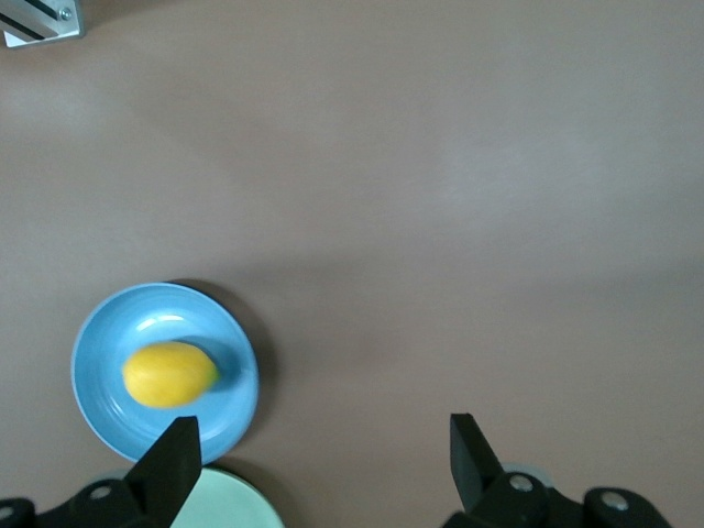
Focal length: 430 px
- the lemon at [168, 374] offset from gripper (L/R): left: 0.162 m
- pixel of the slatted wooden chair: can't see any slatted wooden chair
